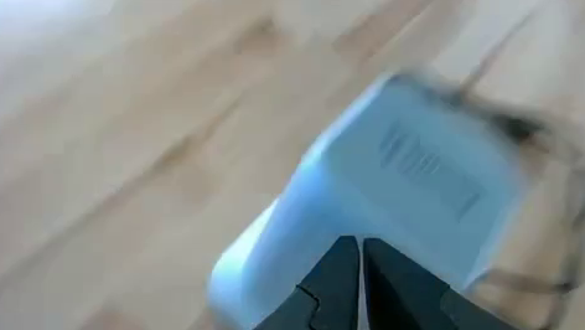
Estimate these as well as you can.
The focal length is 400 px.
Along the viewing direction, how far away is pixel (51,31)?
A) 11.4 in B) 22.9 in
A) 11.4 in

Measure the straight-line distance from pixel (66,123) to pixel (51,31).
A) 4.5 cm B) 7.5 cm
B) 7.5 cm

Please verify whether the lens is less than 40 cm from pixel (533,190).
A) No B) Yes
B) Yes

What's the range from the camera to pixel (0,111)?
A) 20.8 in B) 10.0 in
B) 10.0 in

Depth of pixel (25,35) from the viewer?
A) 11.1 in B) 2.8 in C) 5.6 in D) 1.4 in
A) 11.1 in

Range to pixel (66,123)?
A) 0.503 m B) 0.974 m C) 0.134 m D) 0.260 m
D) 0.260 m

